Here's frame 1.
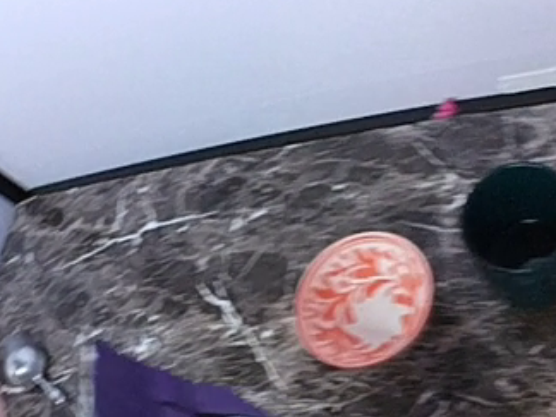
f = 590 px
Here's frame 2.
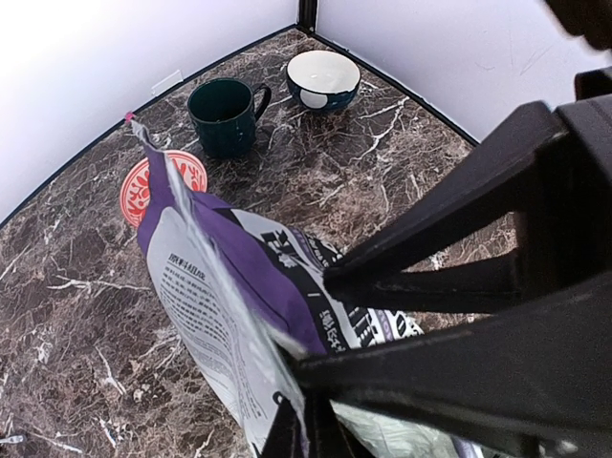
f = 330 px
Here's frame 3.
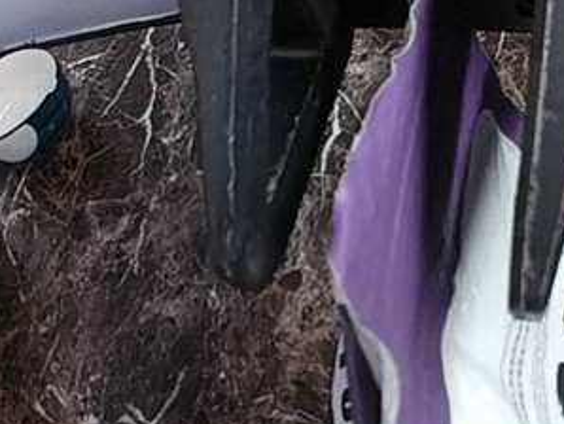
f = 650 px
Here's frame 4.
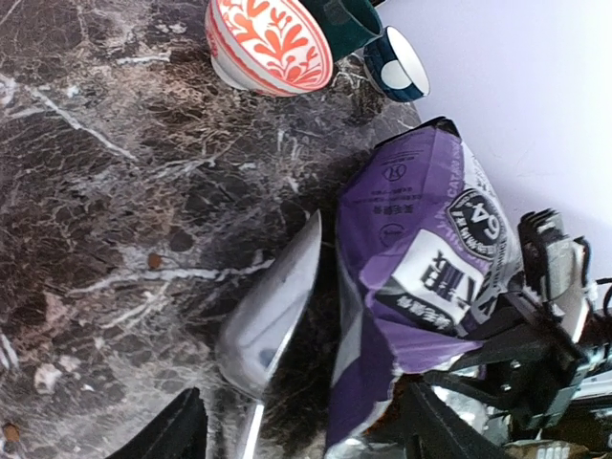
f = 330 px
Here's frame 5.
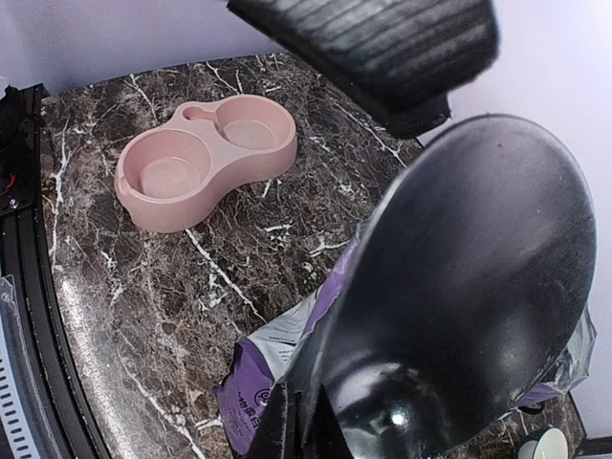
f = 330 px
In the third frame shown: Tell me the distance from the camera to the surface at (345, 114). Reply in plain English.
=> About 0.511 m from the camera.
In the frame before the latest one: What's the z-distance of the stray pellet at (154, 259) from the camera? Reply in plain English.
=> Its depth is about 0.175 m.
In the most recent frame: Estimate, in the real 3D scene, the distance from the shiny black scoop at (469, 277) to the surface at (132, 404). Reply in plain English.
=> It's about 0.357 m.
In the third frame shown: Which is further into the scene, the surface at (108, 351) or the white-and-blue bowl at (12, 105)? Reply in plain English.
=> The white-and-blue bowl at (12, 105) is more distant.
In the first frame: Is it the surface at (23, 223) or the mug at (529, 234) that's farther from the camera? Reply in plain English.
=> The surface at (23, 223), by depth.
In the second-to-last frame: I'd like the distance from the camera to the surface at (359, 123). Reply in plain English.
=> Depth: 0.374 m.
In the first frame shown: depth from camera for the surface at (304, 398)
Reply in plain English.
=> The camera is 0.496 m from the surface at (304, 398).
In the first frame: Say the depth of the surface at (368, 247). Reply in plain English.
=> Roughly 0.485 m from the viewpoint.
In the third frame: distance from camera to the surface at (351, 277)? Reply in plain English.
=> The depth is 0.085 m.
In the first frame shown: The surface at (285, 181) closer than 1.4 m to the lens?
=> yep
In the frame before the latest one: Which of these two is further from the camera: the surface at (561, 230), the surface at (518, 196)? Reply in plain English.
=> Farther: the surface at (518, 196)
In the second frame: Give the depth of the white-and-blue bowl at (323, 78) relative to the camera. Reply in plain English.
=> Roughly 0.455 m from the viewpoint.
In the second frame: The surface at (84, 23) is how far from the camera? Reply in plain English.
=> It's roughly 0.335 m from the lens.
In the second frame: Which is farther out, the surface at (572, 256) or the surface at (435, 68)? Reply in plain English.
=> The surface at (435, 68) is further.
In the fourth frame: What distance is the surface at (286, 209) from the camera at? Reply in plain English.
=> Roughly 0.259 m from the viewpoint.
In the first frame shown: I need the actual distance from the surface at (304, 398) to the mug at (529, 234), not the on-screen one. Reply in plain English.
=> roughly 0.237 m
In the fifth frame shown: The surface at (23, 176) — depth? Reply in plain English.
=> 0.375 m, roughly.
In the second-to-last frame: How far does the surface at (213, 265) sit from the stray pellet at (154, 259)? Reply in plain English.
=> 0.040 m
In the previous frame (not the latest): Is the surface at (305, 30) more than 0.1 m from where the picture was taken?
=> yep
